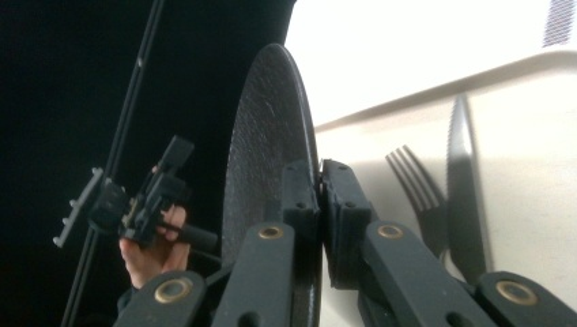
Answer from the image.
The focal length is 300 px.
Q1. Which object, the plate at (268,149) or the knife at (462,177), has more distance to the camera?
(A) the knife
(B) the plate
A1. B

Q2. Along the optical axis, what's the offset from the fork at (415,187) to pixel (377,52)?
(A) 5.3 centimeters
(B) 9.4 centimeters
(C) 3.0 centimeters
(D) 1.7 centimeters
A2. B

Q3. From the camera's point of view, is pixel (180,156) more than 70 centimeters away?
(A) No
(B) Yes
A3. A

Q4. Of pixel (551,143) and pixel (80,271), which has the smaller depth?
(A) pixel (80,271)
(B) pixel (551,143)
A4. B

